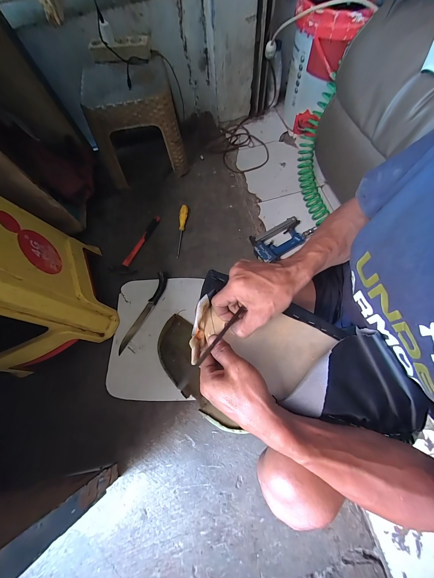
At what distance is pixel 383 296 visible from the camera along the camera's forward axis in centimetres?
29.5

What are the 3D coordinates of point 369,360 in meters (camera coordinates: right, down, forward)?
(0.256, 0.120, 0.377)

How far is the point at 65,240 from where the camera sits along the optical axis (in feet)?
2.178

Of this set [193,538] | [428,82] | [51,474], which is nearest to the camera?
[428,82]

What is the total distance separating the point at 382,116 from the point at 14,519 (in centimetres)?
116.5

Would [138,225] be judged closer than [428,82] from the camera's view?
No

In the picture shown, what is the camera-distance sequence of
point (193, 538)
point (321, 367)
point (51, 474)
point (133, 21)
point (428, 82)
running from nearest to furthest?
point (321, 367)
point (428, 82)
point (193, 538)
point (51, 474)
point (133, 21)

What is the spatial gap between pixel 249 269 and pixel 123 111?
2.417 ft

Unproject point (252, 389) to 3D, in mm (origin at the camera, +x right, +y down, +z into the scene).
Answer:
(40, 114, 255)

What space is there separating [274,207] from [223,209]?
0.201m

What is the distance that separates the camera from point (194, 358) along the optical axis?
0.310m

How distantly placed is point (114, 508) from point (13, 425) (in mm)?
388

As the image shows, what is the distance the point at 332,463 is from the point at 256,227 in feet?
2.465

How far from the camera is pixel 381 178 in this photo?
1.069ft

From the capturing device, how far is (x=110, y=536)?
56.9cm

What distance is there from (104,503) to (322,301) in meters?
0.747

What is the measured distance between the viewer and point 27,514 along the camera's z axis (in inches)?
16.17

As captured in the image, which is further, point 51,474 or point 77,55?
point 77,55

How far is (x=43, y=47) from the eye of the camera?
2.414 feet

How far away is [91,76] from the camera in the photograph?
70.2cm

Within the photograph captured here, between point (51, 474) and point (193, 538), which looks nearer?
point (193, 538)

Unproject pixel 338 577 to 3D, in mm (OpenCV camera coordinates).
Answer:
(276, 656, 511)

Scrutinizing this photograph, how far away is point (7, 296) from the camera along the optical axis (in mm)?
437
